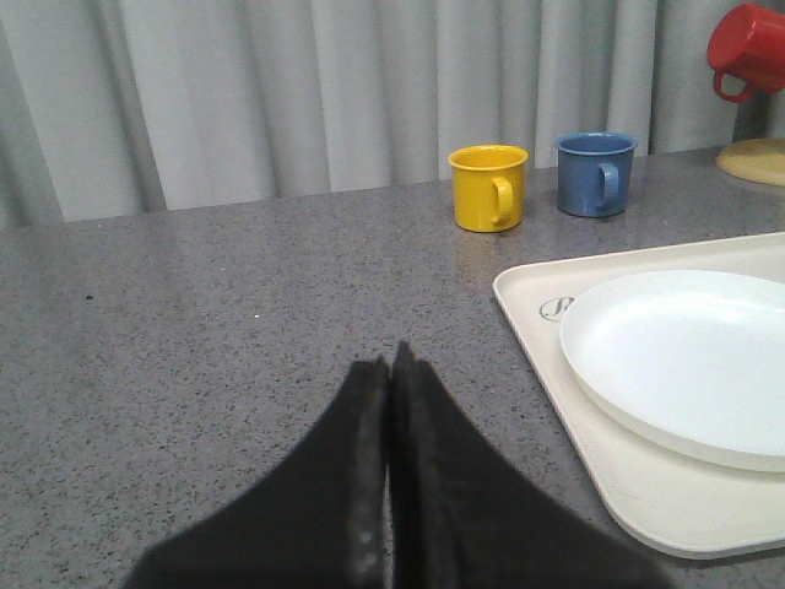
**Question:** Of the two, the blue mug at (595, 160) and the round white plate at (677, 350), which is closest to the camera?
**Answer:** The round white plate.

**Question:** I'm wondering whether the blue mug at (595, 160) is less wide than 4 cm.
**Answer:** No.

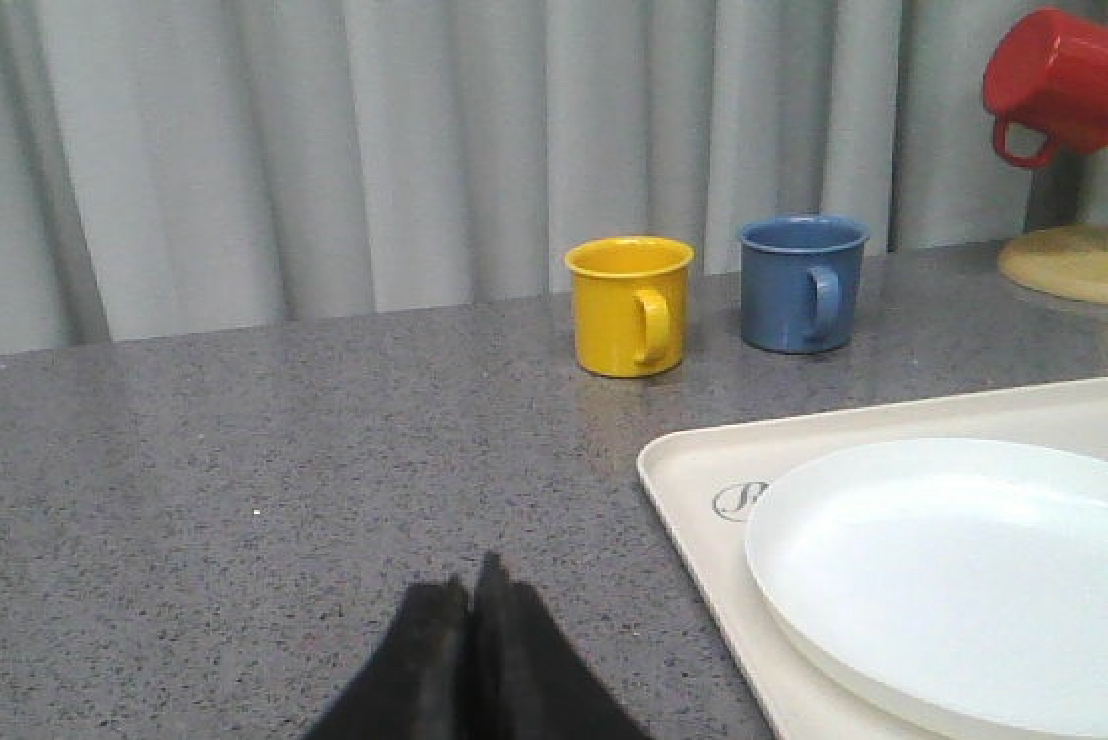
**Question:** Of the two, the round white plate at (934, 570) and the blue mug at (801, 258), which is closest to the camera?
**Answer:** The round white plate.

